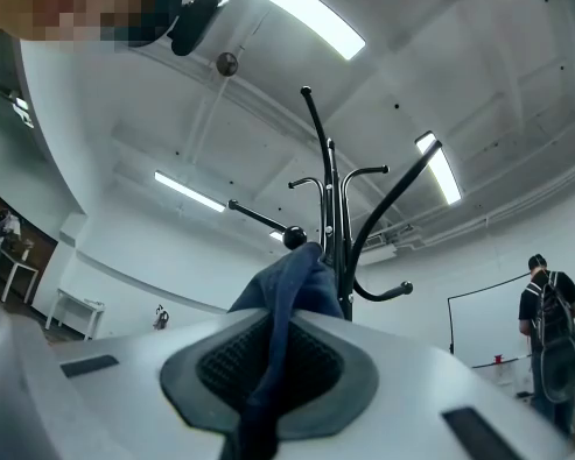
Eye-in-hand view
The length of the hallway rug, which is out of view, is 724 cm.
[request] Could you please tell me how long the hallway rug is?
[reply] The hallway rug is 724 cm long.
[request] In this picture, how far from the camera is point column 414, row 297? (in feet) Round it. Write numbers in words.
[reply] Nine feet
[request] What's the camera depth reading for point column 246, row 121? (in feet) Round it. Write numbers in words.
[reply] Seven feet
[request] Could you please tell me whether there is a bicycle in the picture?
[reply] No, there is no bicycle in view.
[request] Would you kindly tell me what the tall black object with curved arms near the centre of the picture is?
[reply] It is a coat rack.
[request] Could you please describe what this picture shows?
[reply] A gripper's view looks up past dark blue fabric at a black coat rack in a white-walled room with ceiling lights, with a person standing at the right.
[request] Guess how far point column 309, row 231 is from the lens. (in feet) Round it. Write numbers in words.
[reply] Thirteen feet
